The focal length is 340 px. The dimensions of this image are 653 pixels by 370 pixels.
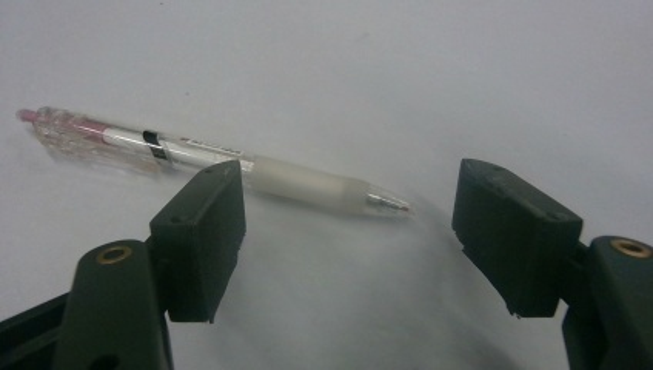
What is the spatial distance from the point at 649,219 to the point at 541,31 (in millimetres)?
94

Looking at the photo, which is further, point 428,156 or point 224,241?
point 428,156

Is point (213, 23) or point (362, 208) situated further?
point (213, 23)

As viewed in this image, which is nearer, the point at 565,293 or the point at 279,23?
the point at 565,293

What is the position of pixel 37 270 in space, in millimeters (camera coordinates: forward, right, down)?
(108, -93, 28)

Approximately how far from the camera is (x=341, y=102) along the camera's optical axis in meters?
0.138

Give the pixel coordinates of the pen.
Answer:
[224,154]

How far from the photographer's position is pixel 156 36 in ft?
0.512

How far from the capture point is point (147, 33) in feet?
0.516

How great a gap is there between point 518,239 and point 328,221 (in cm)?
5.9

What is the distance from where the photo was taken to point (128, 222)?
0.115m

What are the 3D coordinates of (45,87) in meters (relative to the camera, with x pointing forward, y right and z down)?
(0.142, -0.120, -0.042)

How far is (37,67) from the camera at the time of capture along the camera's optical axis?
0.147 m

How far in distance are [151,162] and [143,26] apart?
78mm

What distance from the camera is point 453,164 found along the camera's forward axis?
0.412 ft

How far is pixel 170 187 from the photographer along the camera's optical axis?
0.121 m

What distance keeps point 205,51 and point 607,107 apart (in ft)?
0.572

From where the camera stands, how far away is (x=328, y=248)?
11.2 centimetres
